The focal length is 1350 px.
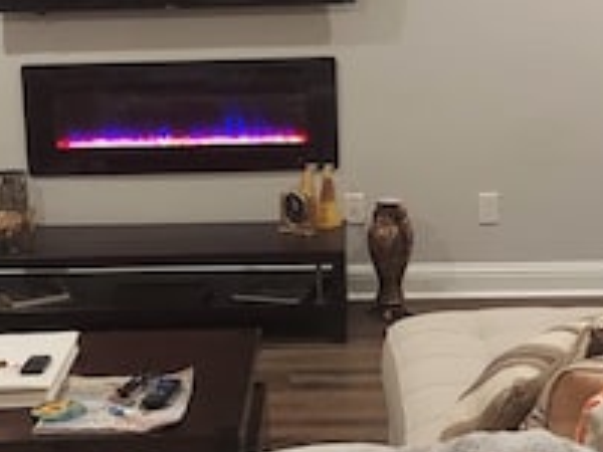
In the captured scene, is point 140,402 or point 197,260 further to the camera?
point 197,260

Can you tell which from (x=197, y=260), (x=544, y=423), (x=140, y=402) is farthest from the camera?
(x=197, y=260)

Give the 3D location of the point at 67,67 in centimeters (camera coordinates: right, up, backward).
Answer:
(-83, 56, -478)

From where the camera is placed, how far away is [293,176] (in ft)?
16.0

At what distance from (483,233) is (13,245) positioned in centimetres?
167

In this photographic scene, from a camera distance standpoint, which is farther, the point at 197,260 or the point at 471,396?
the point at 197,260

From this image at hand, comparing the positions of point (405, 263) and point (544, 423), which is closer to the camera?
point (544, 423)

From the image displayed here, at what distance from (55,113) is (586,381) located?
3181mm

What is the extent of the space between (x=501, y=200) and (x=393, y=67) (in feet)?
2.04

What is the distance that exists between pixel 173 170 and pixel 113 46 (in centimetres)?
49

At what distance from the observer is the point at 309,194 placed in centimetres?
470

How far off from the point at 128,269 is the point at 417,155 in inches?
43.5

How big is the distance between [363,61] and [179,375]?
2031 mm

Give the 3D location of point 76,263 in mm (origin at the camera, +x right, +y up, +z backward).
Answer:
(-753, -125, -4537)

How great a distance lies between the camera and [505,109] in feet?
15.7

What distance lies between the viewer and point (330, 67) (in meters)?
4.74

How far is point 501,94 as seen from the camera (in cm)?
477

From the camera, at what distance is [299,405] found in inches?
154

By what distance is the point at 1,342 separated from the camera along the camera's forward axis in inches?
124

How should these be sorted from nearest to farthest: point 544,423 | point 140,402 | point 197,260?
point 544,423 → point 140,402 → point 197,260

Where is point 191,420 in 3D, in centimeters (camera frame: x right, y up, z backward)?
(-22, -39, -277)

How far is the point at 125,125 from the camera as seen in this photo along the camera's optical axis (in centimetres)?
486

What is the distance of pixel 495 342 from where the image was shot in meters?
2.98
